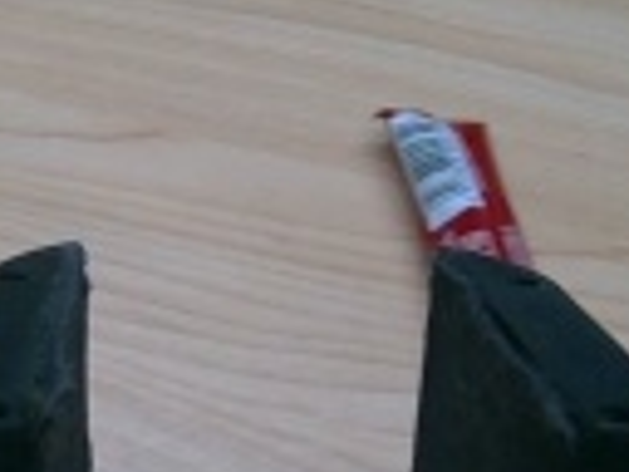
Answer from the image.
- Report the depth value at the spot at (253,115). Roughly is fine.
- Looks like 26 cm.
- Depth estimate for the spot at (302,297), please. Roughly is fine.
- Estimated at 22 cm.
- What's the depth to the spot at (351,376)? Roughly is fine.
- Looks like 21 cm.
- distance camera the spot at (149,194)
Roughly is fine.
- That's 23 cm.
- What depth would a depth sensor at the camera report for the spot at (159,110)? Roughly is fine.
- It's 26 cm away.
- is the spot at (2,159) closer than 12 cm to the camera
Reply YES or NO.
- NO
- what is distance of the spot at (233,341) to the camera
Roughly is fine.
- Approximately 21 cm.
